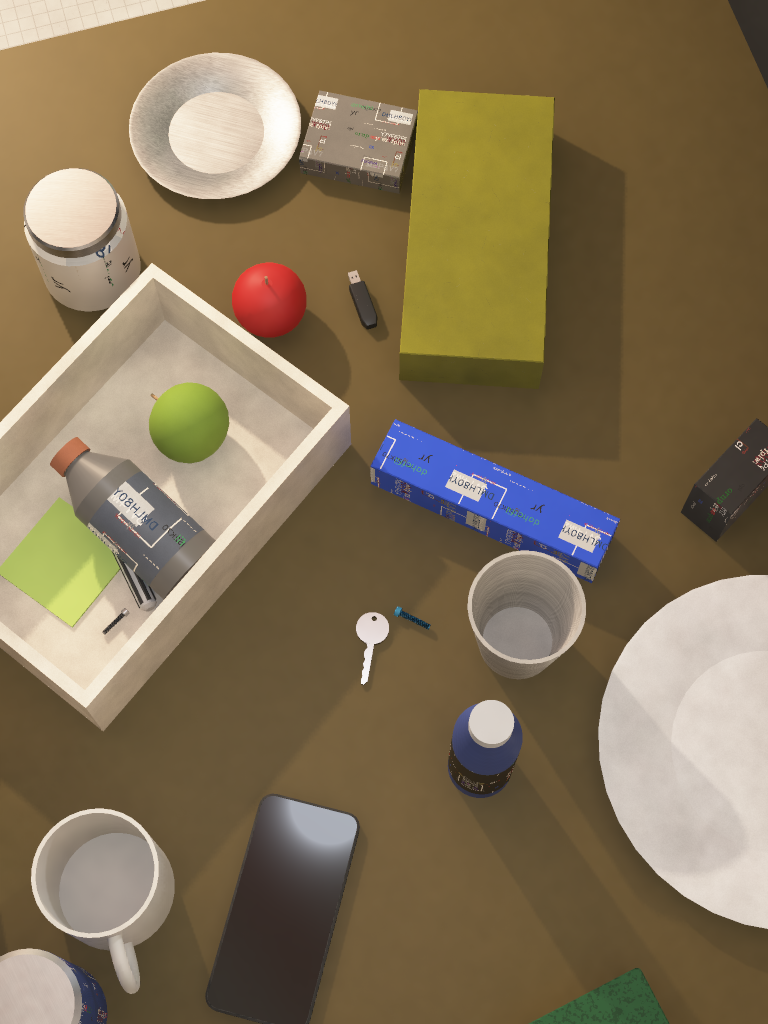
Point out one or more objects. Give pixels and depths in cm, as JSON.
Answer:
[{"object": "bottle", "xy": [484, 749], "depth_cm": 108.4}]

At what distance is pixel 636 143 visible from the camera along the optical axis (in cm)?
139.7

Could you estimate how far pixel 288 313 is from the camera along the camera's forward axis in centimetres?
129.1

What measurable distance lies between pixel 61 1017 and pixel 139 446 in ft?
1.501

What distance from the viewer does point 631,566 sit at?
1.261 m

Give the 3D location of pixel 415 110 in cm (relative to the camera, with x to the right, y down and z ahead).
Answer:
(2.7, -34.4, 137.8)

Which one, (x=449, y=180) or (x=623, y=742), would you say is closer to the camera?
(x=623, y=742)

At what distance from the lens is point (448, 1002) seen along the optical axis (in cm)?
114.6

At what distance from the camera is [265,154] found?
4.537 ft

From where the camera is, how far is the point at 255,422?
4.269ft

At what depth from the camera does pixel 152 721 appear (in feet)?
3.995

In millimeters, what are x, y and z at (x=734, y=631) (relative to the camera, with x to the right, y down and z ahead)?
(269, 92, 1233)

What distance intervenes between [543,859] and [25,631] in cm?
43.0

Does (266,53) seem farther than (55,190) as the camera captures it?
Yes

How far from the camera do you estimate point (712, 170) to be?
138.7 cm

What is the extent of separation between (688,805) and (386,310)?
1.541 feet

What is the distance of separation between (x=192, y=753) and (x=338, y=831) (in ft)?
0.413

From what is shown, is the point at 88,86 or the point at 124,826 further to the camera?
the point at 88,86
